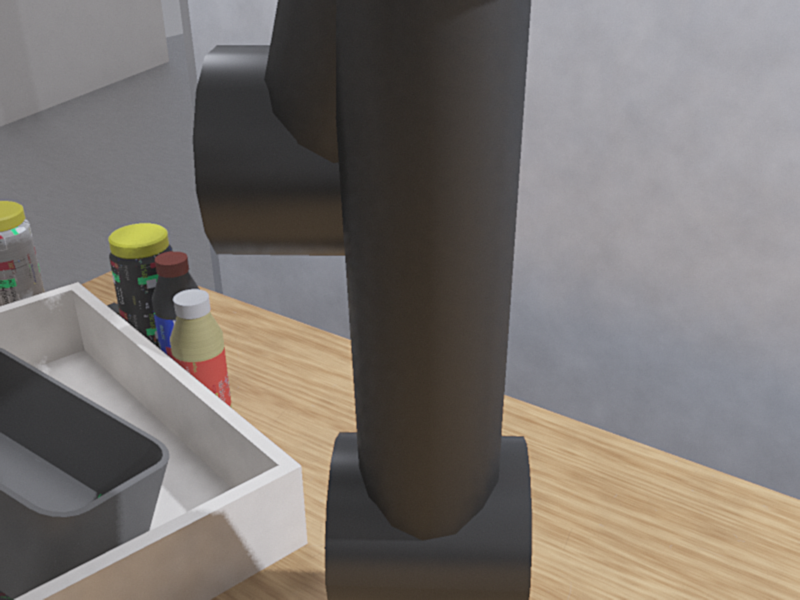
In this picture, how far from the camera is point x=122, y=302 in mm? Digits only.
868

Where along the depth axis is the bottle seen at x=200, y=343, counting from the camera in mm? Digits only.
761

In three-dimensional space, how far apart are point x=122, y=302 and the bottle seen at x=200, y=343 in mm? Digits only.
152

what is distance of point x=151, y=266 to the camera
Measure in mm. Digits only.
848

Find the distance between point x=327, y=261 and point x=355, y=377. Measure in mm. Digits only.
721

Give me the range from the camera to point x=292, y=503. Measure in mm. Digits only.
648

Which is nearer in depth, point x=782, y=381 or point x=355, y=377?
point x=355, y=377

